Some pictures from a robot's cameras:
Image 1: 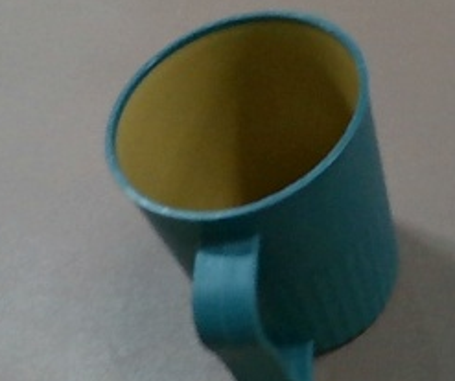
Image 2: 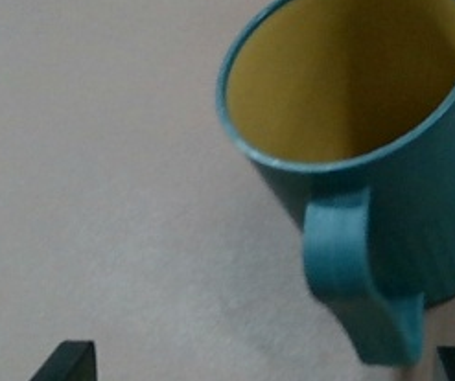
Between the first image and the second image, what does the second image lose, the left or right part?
Right
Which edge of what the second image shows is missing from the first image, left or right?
Left
